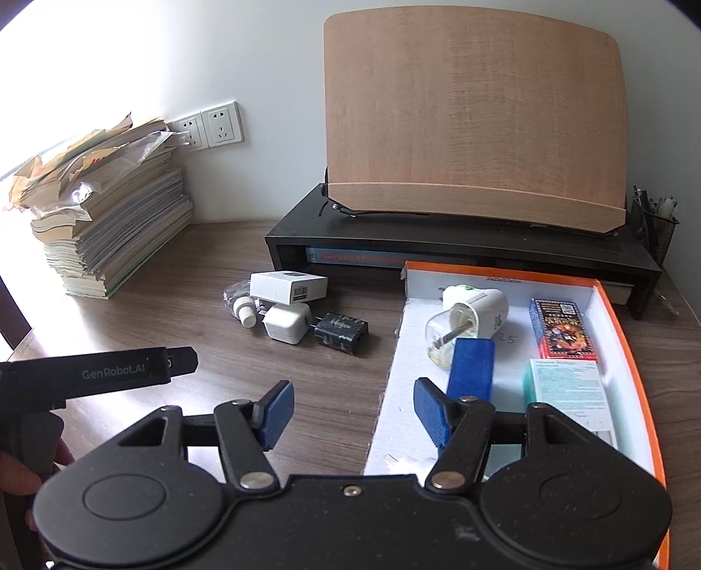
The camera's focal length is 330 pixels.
How much distance separates the camera from the surface at 219,202, in millimeters? Tell me briefly.
About 629mm.

i need the depth for the surface at 156,366
(in millimeters) Tell me briefly.
Around 136mm.

How far does the surface at 156,366 sit from the surface at 288,444, in millimeters? Tell me briefly.
It comes to 149mm.

Between the surface at 351,187 and the surface at 540,343, what's closest to the camera? Tell me briefly.
The surface at 540,343 is nearer.

the surface at 238,429 further from lens than the surface at 288,444
True or false?
false

Is the surface at 457,265 out past 190mm from the camera? True or false?
true

Please determine how far apart the surface at 219,202 and the surface at 351,187 are. (in millimeters) Tell me briefly.
They're about 385mm apart.

